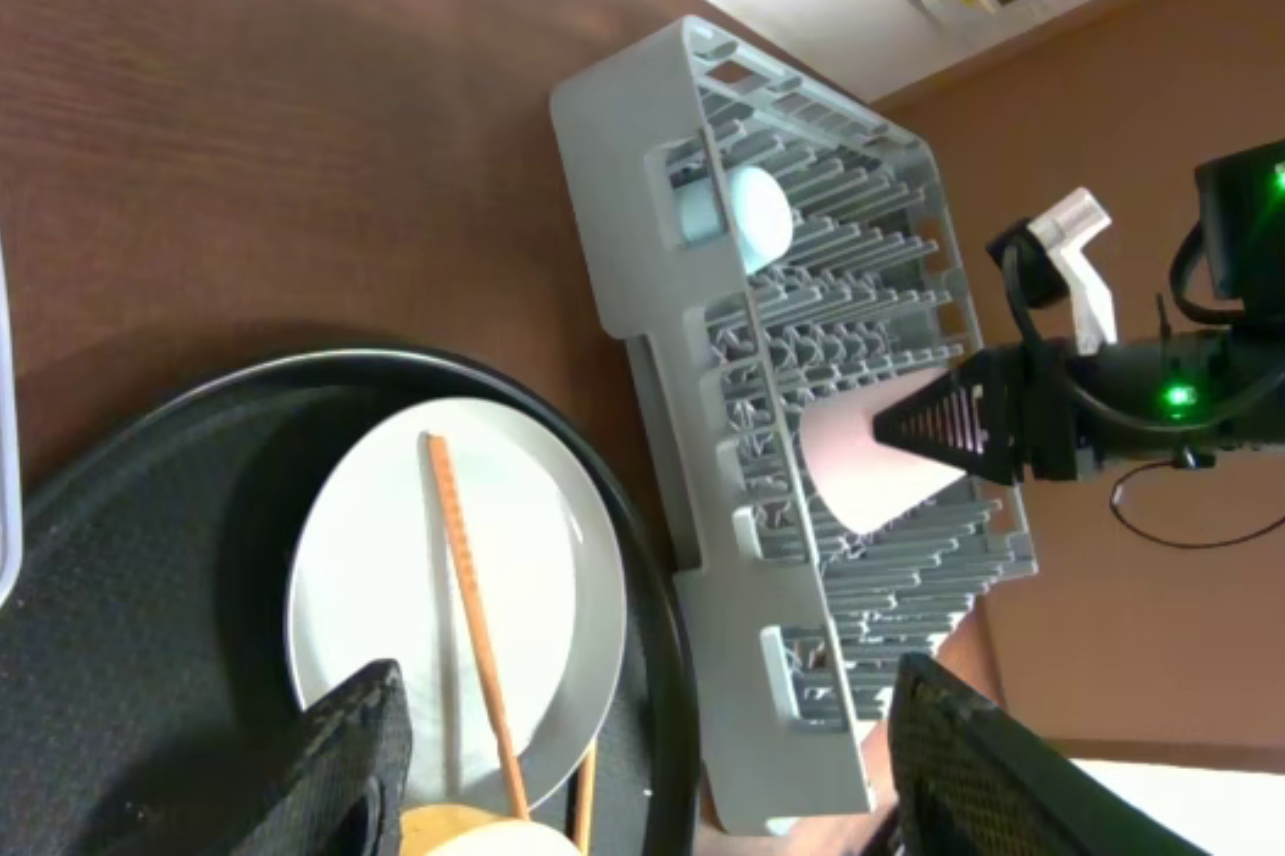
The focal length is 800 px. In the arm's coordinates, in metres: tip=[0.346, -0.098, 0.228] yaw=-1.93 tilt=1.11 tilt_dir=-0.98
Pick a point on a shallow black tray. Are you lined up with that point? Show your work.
Shallow black tray: at (113, 693)
Going straight down, the gripper lands at: (51, 701)
Error right in the picture ≈ 0.017 m
Error up in the picture ≈ 0.003 m
Picture right, in the arm's axes = (cos(yaw), sin(yaw)) = (cos(-1.93), sin(-1.93)) = (-0.352, -0.936)
Picture up, in the arm's axes = (-sin(yaw), cos(yaw)) = (0.936, -0.352)
Move = error right × picture right + error up × picture up = 0.017 × (-0.352, -0.936) + 0.003 × (0.936, -0.352) = (-0.003, -0.017) m
Target = tip + move = (0.346, -0.098) + (-0.003, -0.017) = (0.343, -0.115) m
Distance to move = √((-0.003)² + (-0.017)²) = 0.017 m
Lined up (within 0.02 m)? 0.017 < 0.02, so yes
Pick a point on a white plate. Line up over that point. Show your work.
White plate: at (374, 608)
Going straight down, the gripper lands at: (51, 701)
Error right in the picture ≈ 0.106 m
Error up in the picture ≈ 0.040 m
Picture right, in the arm's axes = (cos(yaw), sin(yaw)) = (cos(-1.93), sin(-1.93)) = (-0.352, -0.936)
Picture up, in the arm's axes = (-sin(yaw), cos(yaw)) = (0.936, -0.352)
Move = error right × picture right + error up × picture up = 0.106 × (-0.352, -0.936) + 0.040 × (0.936, -0.352) = (0.000, -0.113) m
Target = tip + move = (0.346, -0.098) + (0.000, -0.113) = (0.346, -0.211) m
Distance to move = √(0.000² + (-0.113)²) = 0.113 m
Already lined up (within 0.02 m)? 0.113 ≥ 0.02, so no
